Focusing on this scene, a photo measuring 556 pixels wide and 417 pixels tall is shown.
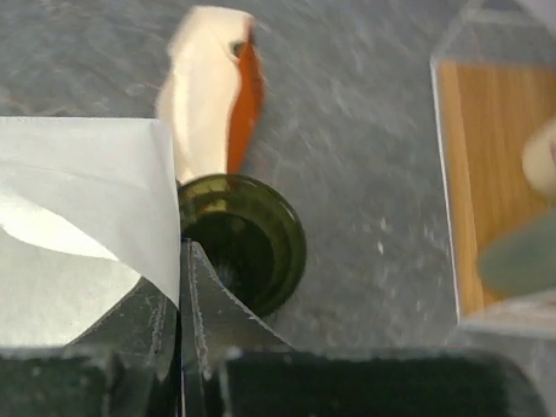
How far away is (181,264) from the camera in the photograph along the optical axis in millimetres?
122

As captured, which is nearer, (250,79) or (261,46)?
(250,79)

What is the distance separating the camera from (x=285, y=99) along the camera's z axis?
59.4 centimetres

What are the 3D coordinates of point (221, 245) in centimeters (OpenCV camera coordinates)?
(-4.5, 2.9, 40.9)

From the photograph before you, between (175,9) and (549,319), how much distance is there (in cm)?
51.4

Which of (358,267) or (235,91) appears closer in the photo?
(235,91)

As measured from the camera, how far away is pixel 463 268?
539 millimetres

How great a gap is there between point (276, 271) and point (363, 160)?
247 millimetres

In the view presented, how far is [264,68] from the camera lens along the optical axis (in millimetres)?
606

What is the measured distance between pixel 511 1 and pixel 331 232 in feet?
1.267

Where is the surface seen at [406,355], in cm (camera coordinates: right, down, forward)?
(0.8, 1.0, 3.7)

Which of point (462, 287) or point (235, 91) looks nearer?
point (235, 91)

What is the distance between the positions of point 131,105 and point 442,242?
0.359 metres

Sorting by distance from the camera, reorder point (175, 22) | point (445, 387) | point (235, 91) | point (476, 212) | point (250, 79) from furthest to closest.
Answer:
point (175, 22)
point (476, 212)
point (250, 79)
point (235, 91)
point (445, 387)

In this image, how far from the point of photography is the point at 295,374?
0.113ft

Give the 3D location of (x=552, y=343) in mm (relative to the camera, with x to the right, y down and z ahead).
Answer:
(250, 125, 535)

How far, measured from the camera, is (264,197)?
0.369m

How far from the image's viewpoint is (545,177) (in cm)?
55.3

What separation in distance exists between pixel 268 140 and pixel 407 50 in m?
0.207

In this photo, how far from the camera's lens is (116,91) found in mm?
571

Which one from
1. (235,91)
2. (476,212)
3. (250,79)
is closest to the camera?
(235,91)

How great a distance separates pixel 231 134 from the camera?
492 millimetres

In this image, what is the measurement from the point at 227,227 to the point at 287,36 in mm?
321
